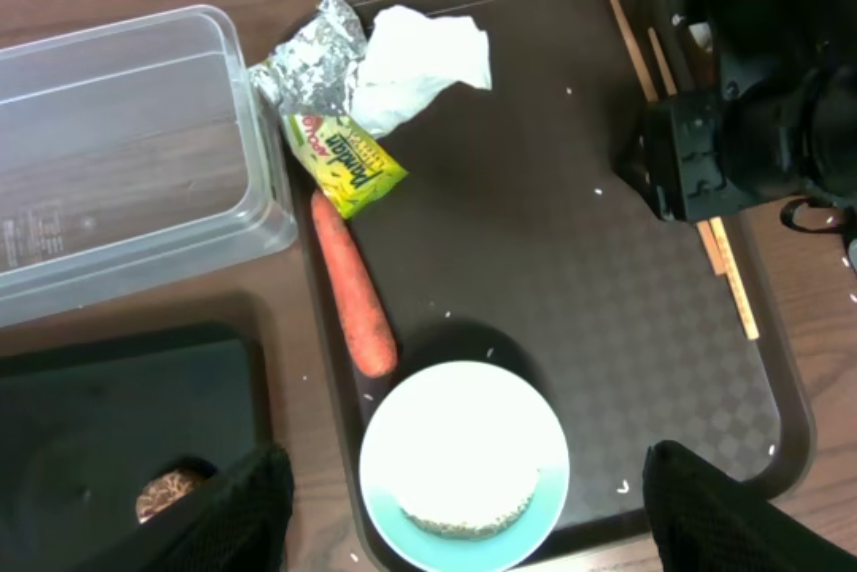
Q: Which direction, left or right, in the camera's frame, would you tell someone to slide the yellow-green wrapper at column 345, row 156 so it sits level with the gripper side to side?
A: Right.
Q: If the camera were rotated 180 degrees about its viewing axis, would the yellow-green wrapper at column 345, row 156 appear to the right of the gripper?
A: Yes.
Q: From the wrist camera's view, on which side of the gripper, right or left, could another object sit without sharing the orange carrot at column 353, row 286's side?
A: Right.
